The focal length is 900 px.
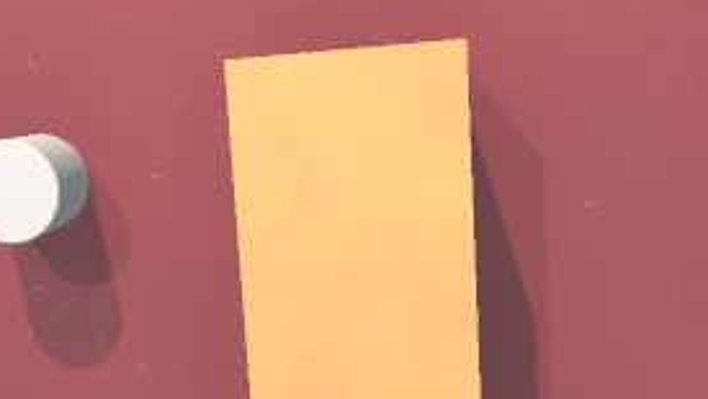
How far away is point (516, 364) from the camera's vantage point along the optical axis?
0.251 m

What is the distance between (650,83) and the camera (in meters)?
0.241

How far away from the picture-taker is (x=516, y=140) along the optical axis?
0.244 m

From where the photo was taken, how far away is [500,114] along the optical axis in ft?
0.797

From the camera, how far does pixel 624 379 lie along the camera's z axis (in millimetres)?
251

